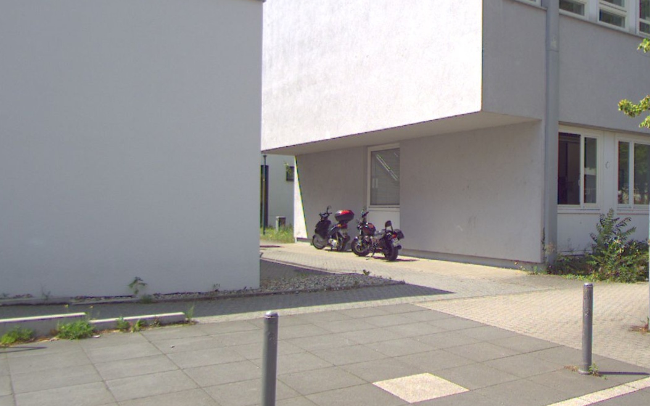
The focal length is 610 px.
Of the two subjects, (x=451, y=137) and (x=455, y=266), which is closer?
(x=455, y=266)

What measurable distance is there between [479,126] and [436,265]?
10.8 ft

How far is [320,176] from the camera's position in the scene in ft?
68.3

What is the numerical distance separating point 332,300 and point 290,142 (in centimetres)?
1156

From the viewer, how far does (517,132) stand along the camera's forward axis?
12783 millimetres

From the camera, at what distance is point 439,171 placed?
15.2m

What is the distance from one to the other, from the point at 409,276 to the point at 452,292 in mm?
2488

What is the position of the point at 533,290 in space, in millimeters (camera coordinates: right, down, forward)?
(3298, 1329, 9269)

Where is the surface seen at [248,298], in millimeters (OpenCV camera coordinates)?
(-1029, 1269, 8577)

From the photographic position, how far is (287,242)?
69.2ft

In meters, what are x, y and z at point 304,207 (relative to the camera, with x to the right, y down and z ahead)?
(-0.69, 0.17, 21.94)

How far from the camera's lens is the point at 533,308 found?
7.66 meters

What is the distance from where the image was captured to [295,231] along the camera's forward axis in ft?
74.2

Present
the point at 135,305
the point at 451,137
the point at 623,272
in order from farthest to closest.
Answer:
the point at 451,137
the point at 623,272
the point at 135,305

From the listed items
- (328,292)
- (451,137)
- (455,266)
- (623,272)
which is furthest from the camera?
(451,137)

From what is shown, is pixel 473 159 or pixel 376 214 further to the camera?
pixel 376 214

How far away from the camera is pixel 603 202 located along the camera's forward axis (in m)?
13.7

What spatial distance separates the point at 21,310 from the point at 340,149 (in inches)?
515

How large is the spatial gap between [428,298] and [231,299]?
2.75 m

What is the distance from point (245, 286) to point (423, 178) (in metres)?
7.51

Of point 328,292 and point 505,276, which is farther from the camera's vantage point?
point 505,276

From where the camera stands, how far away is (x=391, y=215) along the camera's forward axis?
56.8 feet

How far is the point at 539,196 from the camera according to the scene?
40.5 feet
